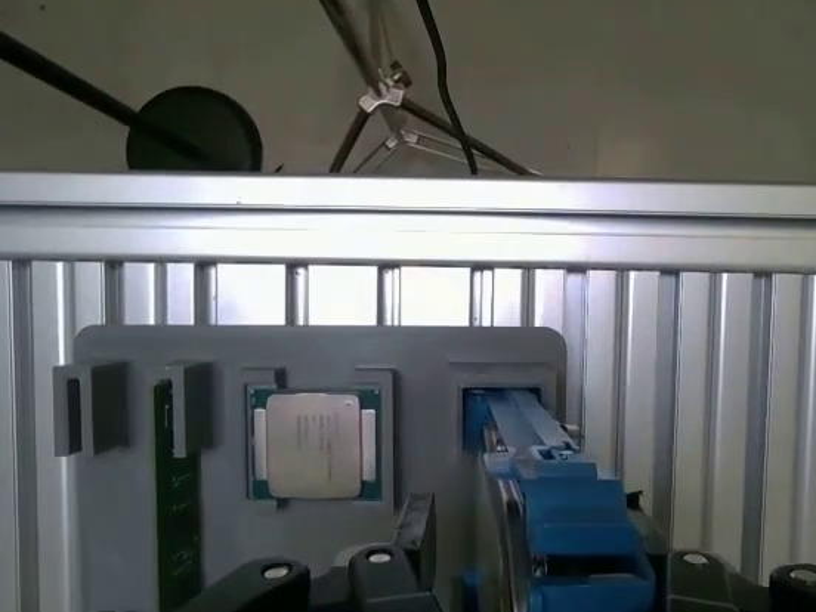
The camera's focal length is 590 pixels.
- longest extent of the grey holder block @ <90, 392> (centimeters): 3.5
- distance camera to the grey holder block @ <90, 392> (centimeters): 22.3
